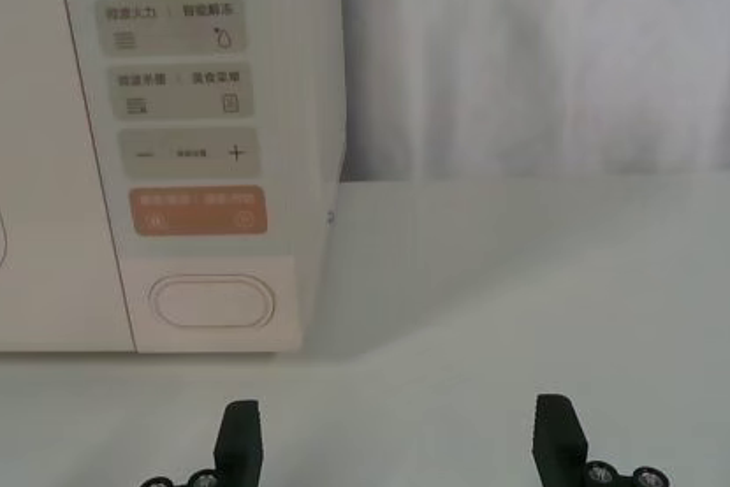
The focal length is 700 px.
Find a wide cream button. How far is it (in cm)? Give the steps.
Position in the image: (211, 303)
Opposite edges: (150, 301), (273, 301)
Size in pixels = 273 − 150 = 123 px
Physical size ≈ 5.6 cm
Depth = focal length × physical size ÷ size in pixels = 700 × 5.6 ÷ 123 = 31.9 cm
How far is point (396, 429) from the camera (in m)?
0.299
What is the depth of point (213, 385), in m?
0.326
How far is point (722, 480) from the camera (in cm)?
26.8
